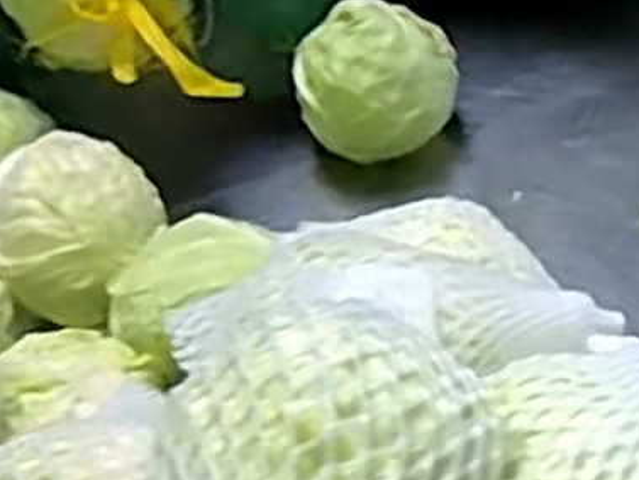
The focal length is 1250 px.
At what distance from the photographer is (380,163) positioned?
2.903 feet

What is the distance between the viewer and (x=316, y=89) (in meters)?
0.83

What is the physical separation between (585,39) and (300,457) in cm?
65.0

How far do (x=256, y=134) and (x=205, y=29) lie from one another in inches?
3.31

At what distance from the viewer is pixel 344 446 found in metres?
0.42

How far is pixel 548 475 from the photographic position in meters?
0.48

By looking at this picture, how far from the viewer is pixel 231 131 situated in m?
0.89

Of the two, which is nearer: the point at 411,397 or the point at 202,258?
the point at 411,397

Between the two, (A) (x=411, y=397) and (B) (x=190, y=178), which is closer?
(A) (x=411, y=397)

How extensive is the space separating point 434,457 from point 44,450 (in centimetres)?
17.3

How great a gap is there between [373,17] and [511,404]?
390 mm

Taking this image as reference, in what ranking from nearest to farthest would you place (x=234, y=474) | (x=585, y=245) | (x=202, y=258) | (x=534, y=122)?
(x=234, y=474)
(x=202, y=258)
(x=585, y=245)
(x=534, y=122)

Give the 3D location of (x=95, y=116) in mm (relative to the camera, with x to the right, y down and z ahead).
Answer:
(-149, -84, 890)

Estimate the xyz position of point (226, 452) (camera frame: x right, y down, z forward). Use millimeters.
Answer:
(-32, 74, 445)

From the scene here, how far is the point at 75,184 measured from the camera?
74.7 cm

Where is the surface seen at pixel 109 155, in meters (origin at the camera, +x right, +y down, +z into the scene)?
(-0.124, -0.051, 0.788)

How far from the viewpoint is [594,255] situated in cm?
81.1

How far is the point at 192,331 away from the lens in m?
0.59

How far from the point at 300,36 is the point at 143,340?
251 mm

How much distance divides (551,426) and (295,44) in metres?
0.42

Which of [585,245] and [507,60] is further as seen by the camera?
[507,60]

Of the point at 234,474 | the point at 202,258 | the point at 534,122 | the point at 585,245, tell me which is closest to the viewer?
the point at 234,474

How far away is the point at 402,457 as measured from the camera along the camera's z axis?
0.43 metres
